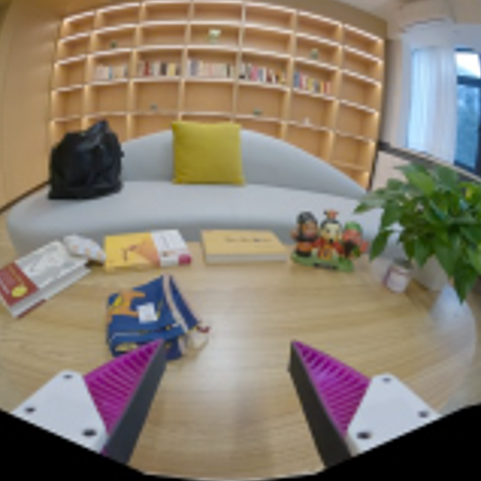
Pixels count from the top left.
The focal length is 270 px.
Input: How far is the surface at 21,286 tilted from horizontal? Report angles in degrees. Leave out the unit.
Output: 1
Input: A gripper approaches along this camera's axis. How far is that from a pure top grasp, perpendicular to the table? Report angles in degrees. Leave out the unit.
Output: 64
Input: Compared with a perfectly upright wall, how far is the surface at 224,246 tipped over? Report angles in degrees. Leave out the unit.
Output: 88
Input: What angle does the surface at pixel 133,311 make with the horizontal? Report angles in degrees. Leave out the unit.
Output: 9
